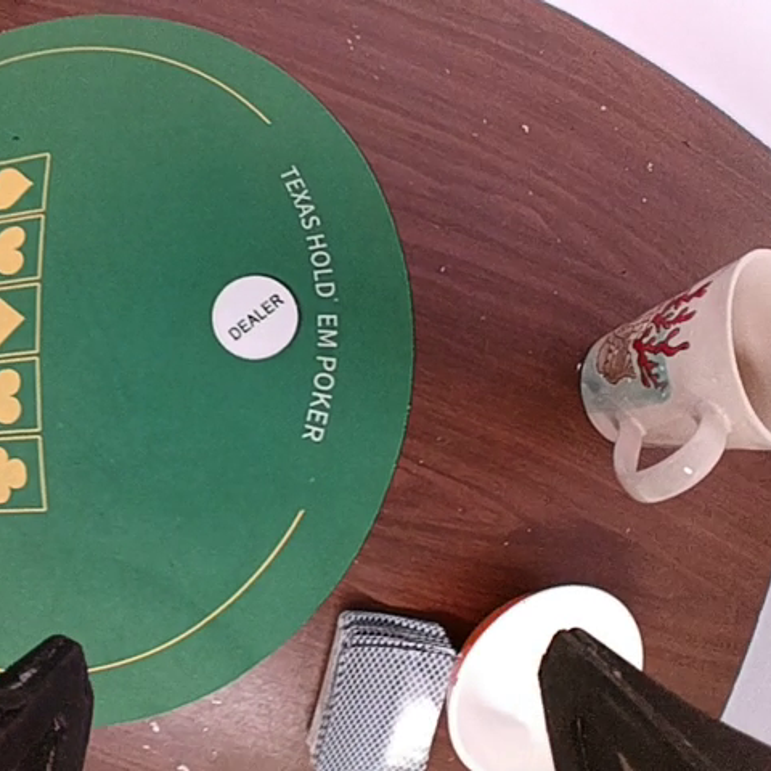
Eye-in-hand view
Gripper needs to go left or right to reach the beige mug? Right
